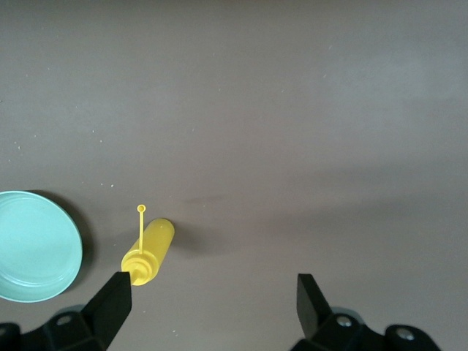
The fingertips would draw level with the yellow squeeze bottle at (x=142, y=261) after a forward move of 18.1 centimetres.
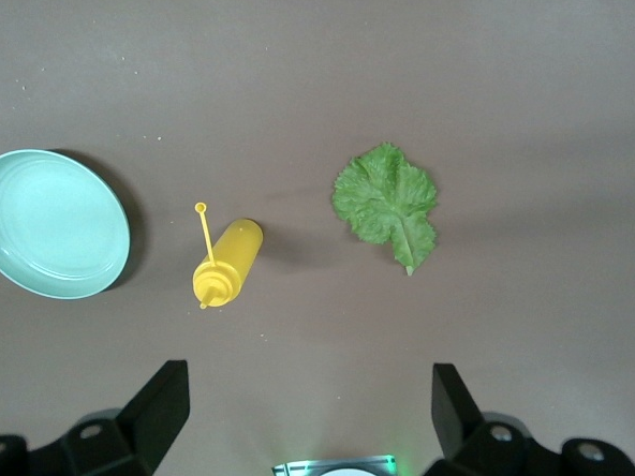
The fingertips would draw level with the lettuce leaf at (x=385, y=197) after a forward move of 34.8 centimetres.
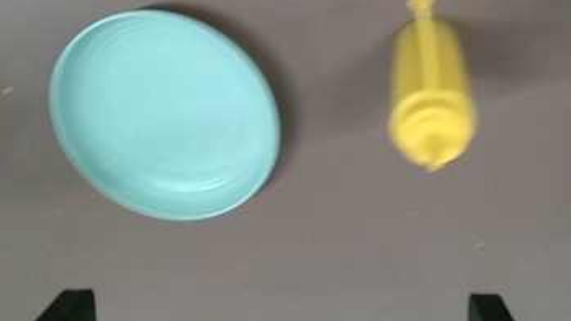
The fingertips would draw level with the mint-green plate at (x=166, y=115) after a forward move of 39.5 centimetres.
